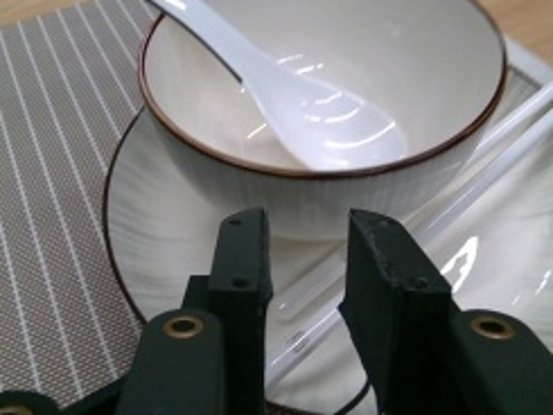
What's the z-distance of point column 104, row 332 from the camera? Report lengths in millimeters. No need to be exact. Tell me briefly.
179 millimeters.

Which is closer to where the photo was taken from, point column 305, row 280 or point column 508, row 330? Tell me briefly.
Closer: point column 508, row 330

Estimate how far point column 387, row 53 lies from point column 508, row 330 in the physical scene. Report lengths in millimeters. No need to be exact. Tell me briefly.
~141 millimeters

120 millimeters — is point column 256, row 395 closer than that to the camera? Return a boolean.
True

How far is point column 472, row 371 from me, looking through this camera? Report lengths in millimeters. No need to be exact. Tell me briefly.
63 millimeters, roughly.

Say the depth of point column 387, row 53. Report lengths in millimeters. No need to be exact. Tell me briefly.
I'd estimate 189 millimeters.

